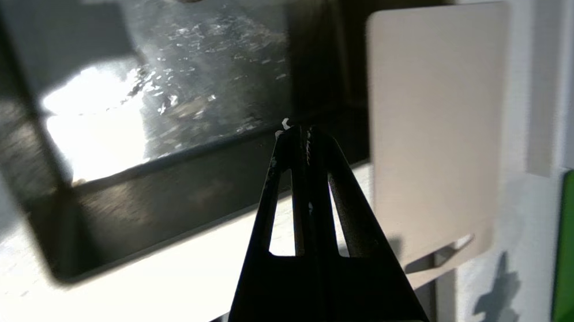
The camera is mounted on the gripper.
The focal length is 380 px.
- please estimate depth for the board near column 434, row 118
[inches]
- 18.7 inches
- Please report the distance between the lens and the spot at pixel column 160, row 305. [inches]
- 13.4 inches
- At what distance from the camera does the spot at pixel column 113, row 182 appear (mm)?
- 499 millimetres
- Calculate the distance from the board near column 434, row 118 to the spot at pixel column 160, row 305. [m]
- 0.376 metres
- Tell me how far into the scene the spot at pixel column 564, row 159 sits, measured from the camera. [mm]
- 584 millimetres
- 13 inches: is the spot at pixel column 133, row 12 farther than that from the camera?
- yep
